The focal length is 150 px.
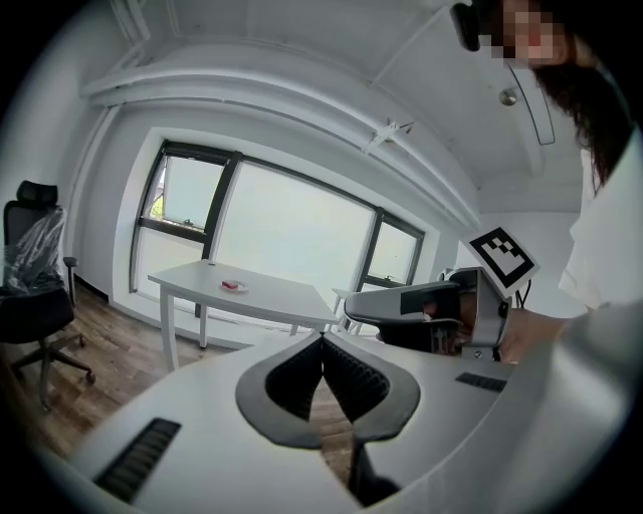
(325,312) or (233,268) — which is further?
(233,268)

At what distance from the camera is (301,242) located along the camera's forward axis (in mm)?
1558

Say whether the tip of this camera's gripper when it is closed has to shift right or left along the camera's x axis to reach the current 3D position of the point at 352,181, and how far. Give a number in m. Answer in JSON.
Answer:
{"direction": "right", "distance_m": 0.276}

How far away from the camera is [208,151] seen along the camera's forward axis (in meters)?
1.12

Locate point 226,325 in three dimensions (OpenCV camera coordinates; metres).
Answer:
(-0.957, 0.698, 1.309)

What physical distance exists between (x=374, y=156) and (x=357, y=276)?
4.204 feet

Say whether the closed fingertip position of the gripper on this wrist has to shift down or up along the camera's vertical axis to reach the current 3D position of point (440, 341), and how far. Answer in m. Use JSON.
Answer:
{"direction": "down", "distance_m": 0.022}

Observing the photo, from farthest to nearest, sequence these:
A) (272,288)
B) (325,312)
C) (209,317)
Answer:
1. (209,317)
2. (272,288)
3. (325,312)

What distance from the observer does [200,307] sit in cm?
123.5

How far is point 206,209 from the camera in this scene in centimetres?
129.6

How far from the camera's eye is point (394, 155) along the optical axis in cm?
105.8

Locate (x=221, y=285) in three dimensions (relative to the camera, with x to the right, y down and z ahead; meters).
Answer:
(-0.485, 0.140, 0.653)

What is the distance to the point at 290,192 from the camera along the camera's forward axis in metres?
1.47

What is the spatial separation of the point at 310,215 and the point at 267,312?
1182 mm

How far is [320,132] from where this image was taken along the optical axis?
3.404 ft

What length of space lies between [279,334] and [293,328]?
1.438 feet

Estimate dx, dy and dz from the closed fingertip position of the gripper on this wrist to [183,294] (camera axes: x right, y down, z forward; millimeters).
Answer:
(-586, 106, 387)

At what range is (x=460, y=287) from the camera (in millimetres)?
97

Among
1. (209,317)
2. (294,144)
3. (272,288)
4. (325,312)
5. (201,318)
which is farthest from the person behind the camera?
(209,317)

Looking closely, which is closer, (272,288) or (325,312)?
(325,312)

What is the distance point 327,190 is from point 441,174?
44.27 inches

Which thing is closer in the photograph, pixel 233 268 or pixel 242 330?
pixel 233 268

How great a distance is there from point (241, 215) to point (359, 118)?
128.2cm

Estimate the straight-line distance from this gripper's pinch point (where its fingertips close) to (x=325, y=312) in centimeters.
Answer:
66.0

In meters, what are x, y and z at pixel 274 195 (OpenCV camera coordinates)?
(-0.468, -0.619, 1.425)

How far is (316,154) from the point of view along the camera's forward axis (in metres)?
1.17

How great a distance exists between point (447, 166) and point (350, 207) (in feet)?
5.43
